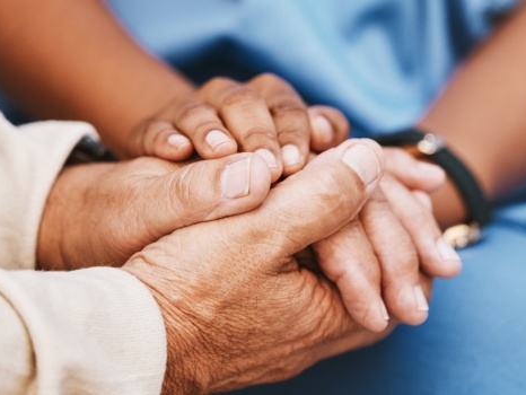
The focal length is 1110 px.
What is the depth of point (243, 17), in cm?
51.9
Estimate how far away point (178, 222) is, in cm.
38.4
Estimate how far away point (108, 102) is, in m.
0.489
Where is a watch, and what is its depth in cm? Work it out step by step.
Position in the image: (457, 177)
Edge pixels: (410, 129), (481, 237)
Apparent span = √((481 - 410)² + (237 - 129)²) = 129 px
Physical span ≈ 5.7 cm
Distance = focal length × physical span / apparent span = 1110 × 5.7 / 129 = 49.0 cm
